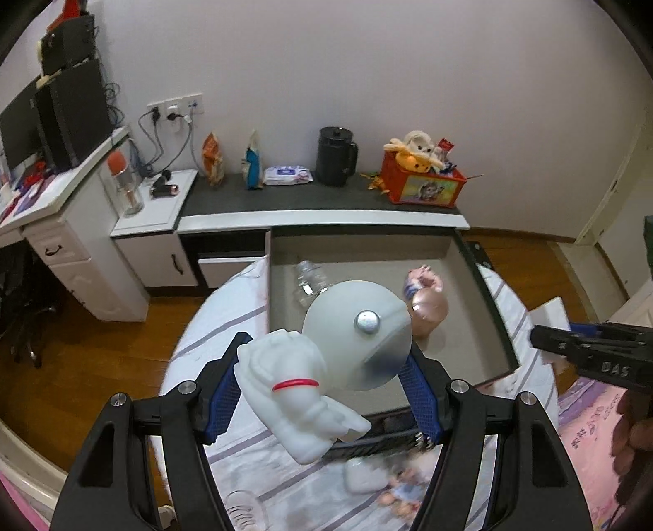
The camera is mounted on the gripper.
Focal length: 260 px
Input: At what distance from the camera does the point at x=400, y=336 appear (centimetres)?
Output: Looks like 8.7 centimetres.
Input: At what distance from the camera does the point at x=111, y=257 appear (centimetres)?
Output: Looks like 71.4 centimetres.
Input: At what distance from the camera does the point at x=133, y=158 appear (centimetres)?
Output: Looks like 80.6 centimetres.
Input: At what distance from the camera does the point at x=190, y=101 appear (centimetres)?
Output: Looks like 73.5 centimetres.
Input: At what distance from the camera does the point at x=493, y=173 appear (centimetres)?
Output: Looks like 117.8 centimetres.
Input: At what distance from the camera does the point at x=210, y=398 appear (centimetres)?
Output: Looks like 6.7 centimetres.
